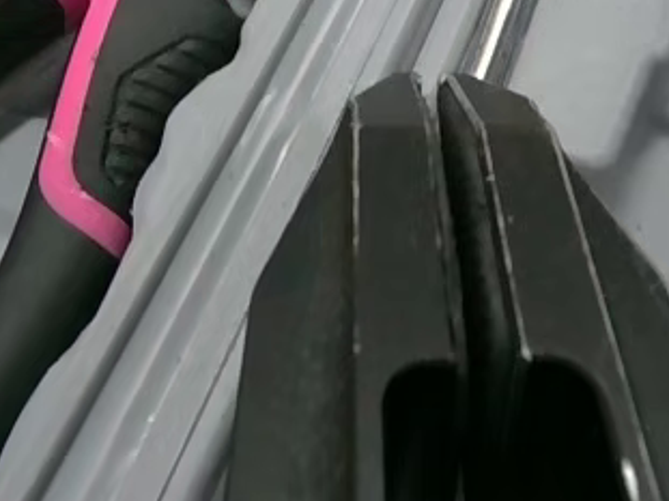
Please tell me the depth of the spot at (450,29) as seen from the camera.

That's 4.3 inches.

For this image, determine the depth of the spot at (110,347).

3.5 inches or so.

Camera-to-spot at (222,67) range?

I'd estimate 4.2 inches.

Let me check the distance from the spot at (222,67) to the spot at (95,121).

Just about 0.7 inches.

